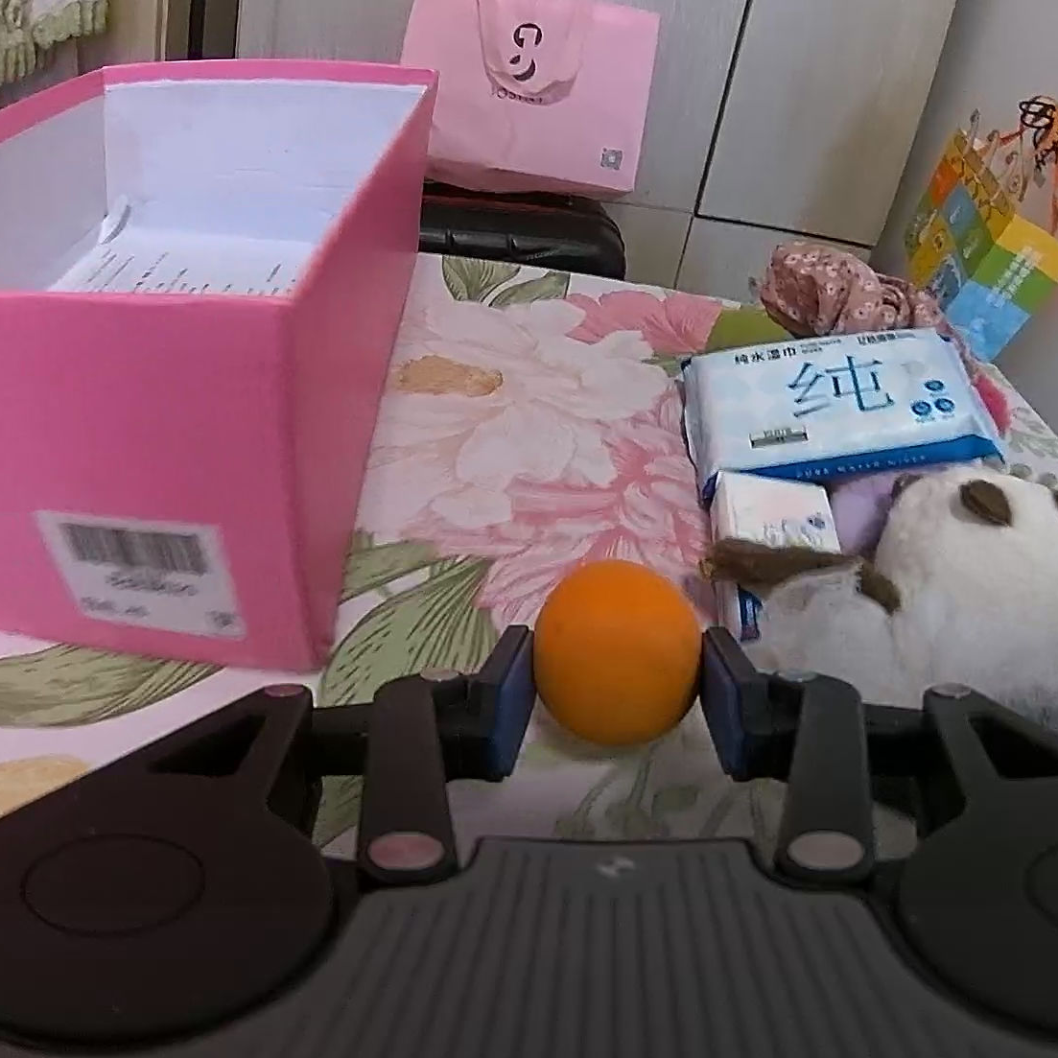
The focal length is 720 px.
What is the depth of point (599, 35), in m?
0.75
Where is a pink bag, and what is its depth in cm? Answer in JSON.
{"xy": [531, 97], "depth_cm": 76.0}
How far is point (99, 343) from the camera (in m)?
0.10
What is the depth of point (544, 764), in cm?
17.2
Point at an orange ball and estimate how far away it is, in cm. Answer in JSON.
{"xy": [615, 650], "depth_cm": 12.9}
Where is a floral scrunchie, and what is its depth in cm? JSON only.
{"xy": [834, 293], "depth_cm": 31.1}
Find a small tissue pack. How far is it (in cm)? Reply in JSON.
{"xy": [771, 514], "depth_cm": 23.9}
